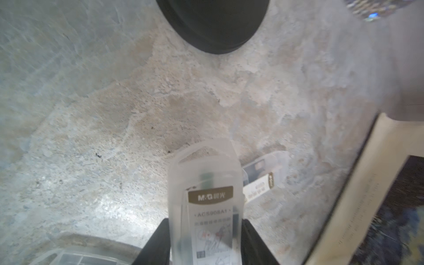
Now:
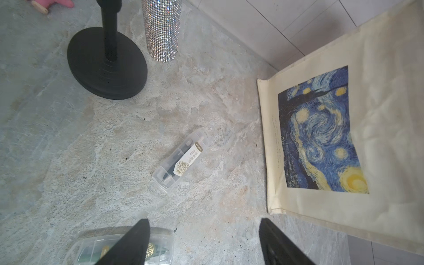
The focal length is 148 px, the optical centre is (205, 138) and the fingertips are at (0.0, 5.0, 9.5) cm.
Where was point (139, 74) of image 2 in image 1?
[250, 19]
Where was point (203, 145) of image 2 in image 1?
[277, 180]
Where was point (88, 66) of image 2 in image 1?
out of view
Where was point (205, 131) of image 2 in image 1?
[285, 157]
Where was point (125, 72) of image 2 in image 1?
[233, 3]
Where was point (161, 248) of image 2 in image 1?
out of view
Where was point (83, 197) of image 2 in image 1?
[86, 185]
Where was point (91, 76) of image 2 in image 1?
out of view
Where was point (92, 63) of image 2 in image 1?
out of view
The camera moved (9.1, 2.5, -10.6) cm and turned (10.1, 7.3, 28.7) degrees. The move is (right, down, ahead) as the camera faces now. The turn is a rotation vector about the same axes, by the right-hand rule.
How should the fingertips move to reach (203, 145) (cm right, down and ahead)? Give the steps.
Same point in image 1: (277, 180)
Lens distortion: small
With the camera's turn undone = (277, 180) rotated by (-10.1, -7.3, -28.7) degrees = (275, 170)
Shift in x = 275 − 203 = 72 px
Pixels from centre = 275 − 205 = 70 px
Depth = (focal length × move right − pixels from centre × move ahead) / shift = (148 × 9.1 − 70 × (-10.6)) / 72 = (1346.8 − (-742)) / 72 = 2088.8 / 72 = 29.0 cm
Right of the camera = (x − centre x) × depth / focal length = (203 − 205) × 29.0 / 148 = -0.4 cm
Down from the camera = (y − centre y) × depth / focal length = (145 − 138) × 29.0 / 148 = 1.4 cm
From the fingertips = (right, down, depth) − fingertips = (-0.4, 1.4, 29.0) − (0.0, 5.0, 9.5) = (-0.4, -3.6, 19.5) cm
Would closing now pinch that exact spot? no
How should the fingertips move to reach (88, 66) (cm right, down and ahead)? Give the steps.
Same point in image 1: out of view, so can't triangulate
Depth ≈ 22.3 cm
Right of the camera ≈ -17.7 cm
Down from the camera ≈ -10.3 cm
From the fingertips = (right, down, depth) − fingertips = (-17.7, -10.3, 22.3) − (0.0, 5.0, 9.5) = (-17.7, -15.3, 12.8) cm
Would closing now pinch that exact spot? no
